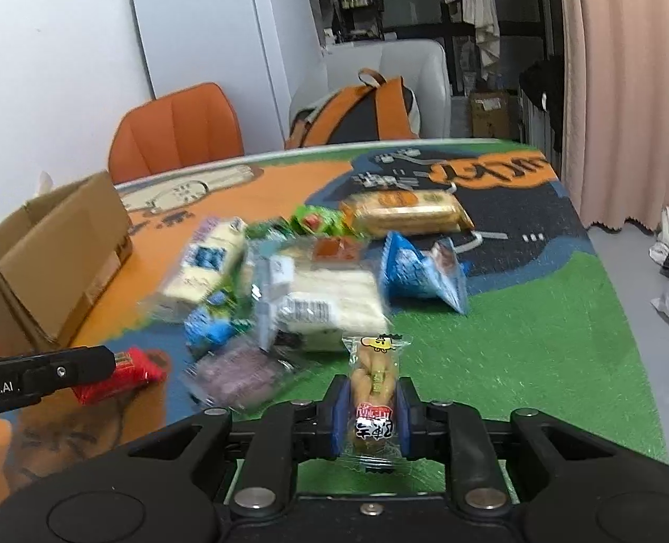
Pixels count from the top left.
<question>The spot at pixel column 583, row 239 closer than the spot at pixel column 344, row 70?</question>
<answer>yes</answer>
<question>The spot at pixel column 189, row 451 closer than the spot at pixel column 176, row 92?</question>
<answer>yes</answer>
<question>The spot at pixel column 596, row 328 closer than the spot at pixel column 650, row 76?</question>
<answer>yes</answer>
<question>What's the depth of the spot at pixel column 227, row 214 in this frame (m)? Roughly is fine.</question>
<answer>approx. 0.44 m</answer>
